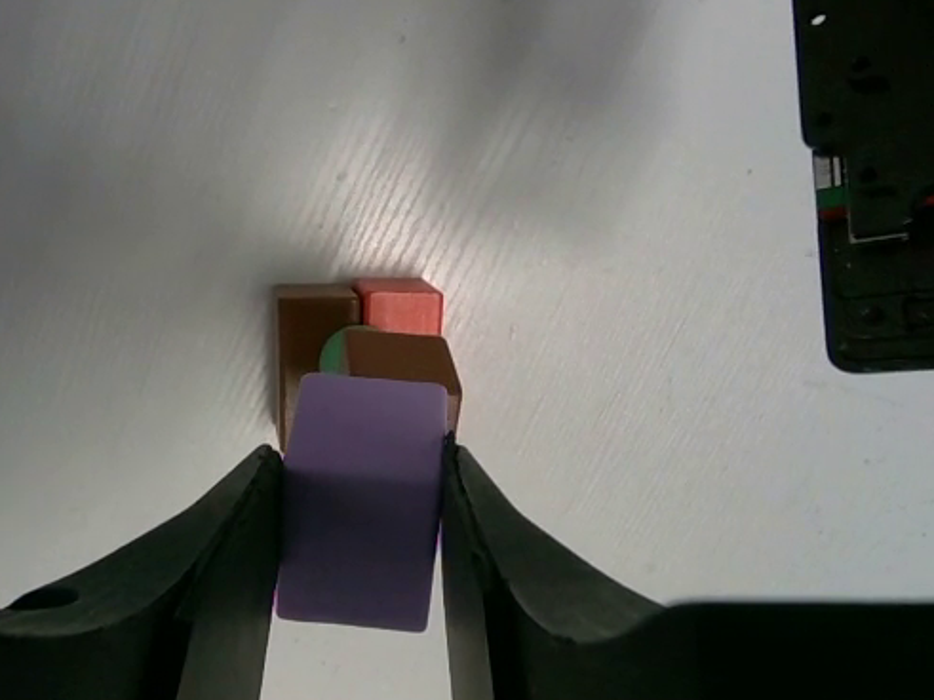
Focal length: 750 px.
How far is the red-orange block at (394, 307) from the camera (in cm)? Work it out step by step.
Actual size: about 3.1 cm
Endpoints: (362, 307), (444, 307)
Size in the image = 444 - 362 = 82 px
Depth = focal length * actual size / size in the image = 750 * 3.1 / 82 = 28.4 cm
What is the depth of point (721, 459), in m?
0.360
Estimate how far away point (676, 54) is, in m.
0.298
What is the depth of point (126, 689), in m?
0.060
